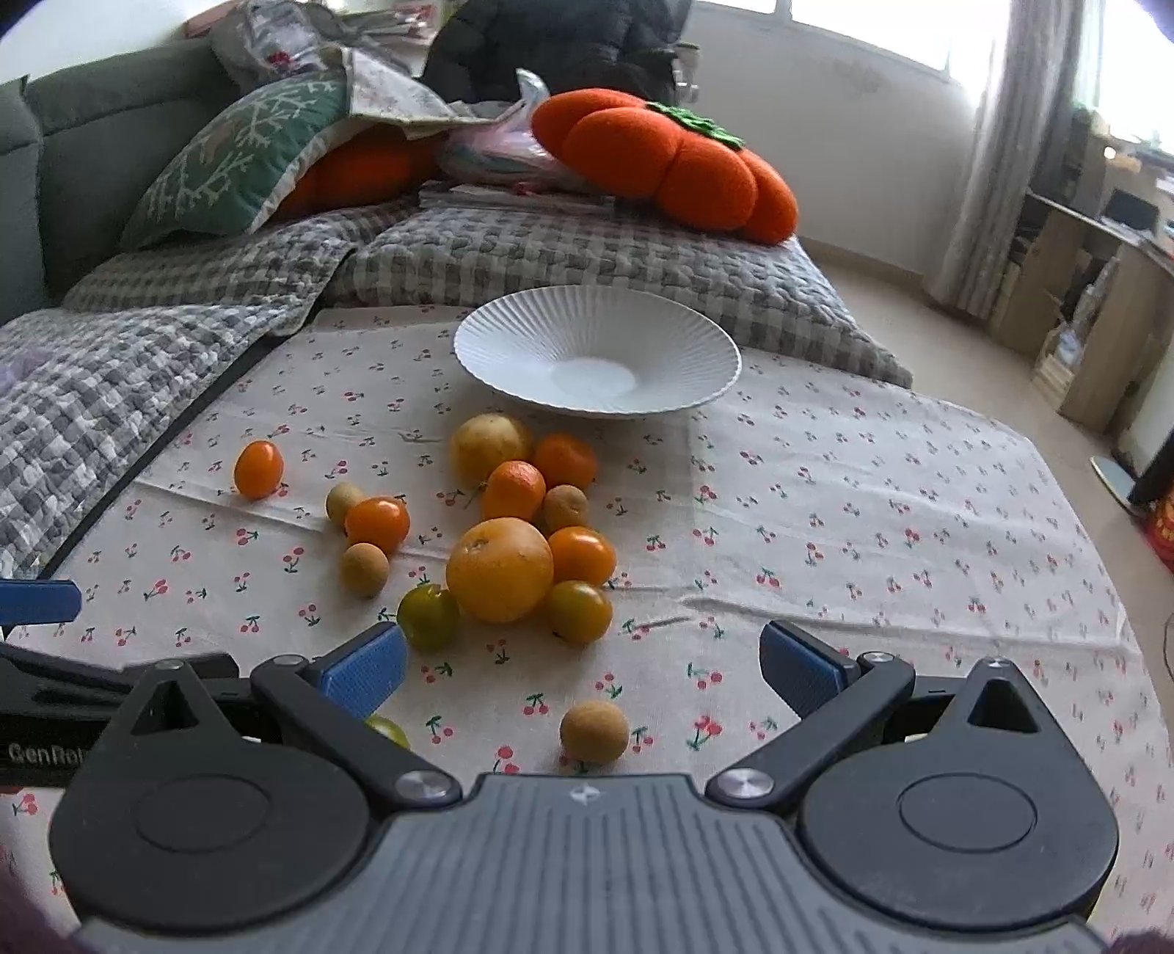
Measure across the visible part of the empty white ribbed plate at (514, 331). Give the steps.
Physical size ≈ 21.3 cm
Edge pixels: (453, 340), (741, 362)
Apparent size = √((741 - 453)² + (362 - 340)²) = 289 px
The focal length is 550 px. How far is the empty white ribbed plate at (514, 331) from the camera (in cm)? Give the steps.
Distance = focal length · physical size / apparent size = 550 · 21.3 / 289 = 40.5 cm
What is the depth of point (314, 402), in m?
0.386
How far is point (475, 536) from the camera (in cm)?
24.8
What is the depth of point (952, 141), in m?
1.574
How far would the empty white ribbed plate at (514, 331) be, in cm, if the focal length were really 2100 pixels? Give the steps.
Distance = focal length · physical size / apparent size = 2100 · 21.3 / 289 = 154.8 cm
